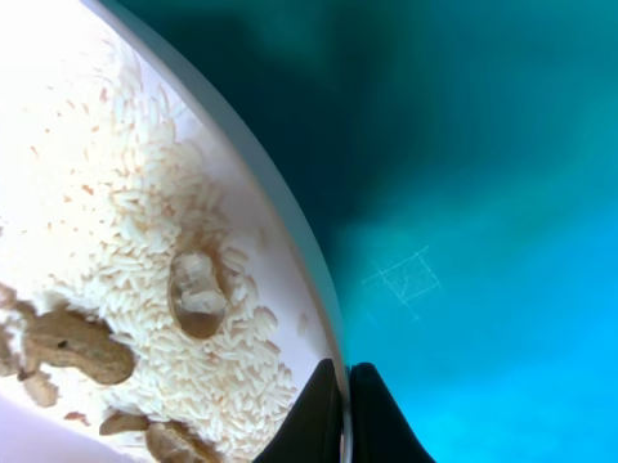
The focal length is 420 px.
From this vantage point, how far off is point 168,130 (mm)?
The depth is 96 millimetres.
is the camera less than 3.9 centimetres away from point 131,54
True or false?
false
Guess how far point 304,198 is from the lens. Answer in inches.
The camera is 4.9 inches from point 304,198.
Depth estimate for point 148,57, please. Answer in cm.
The depth is 8.9 centimetres.
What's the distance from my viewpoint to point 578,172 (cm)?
Roughly 10.3 centimetres from the viewpoint.
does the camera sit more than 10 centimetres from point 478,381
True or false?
true
